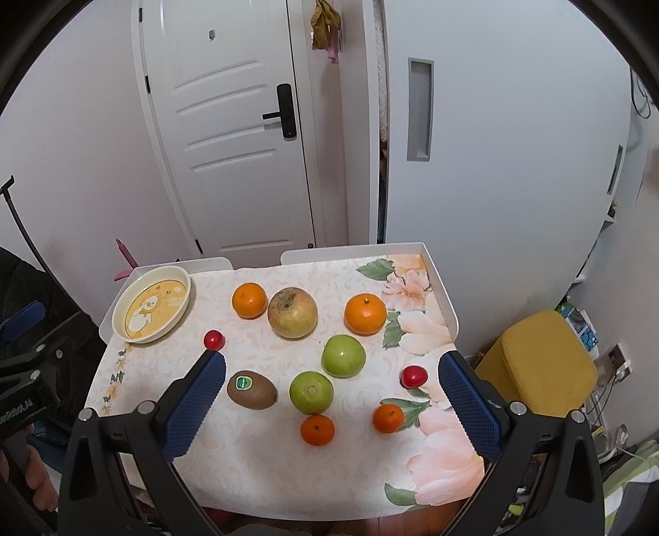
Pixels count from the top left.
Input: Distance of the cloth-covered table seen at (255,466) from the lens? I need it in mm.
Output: About 231mm.
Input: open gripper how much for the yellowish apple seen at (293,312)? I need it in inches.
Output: Somewhere near 2.7in.
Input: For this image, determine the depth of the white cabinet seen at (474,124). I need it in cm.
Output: The white cabinet seen at (474,124) sits about 35.1cm away.
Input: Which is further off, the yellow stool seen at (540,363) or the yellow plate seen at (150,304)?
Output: The yellow stool is the more distant one.
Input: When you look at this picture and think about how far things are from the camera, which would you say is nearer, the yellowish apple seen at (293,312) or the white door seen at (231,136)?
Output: the yellowish apple
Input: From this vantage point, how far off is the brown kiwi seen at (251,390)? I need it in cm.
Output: 27.4cm from the camera.
